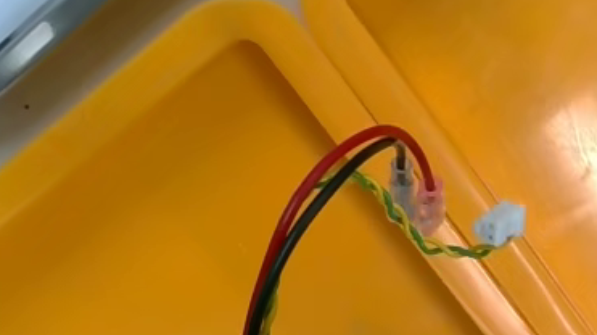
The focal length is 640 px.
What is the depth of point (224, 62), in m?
0.278
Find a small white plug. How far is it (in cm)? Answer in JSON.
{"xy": [504, 221], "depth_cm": 21.8}
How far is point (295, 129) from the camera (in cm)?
28.2
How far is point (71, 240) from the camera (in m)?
0.299
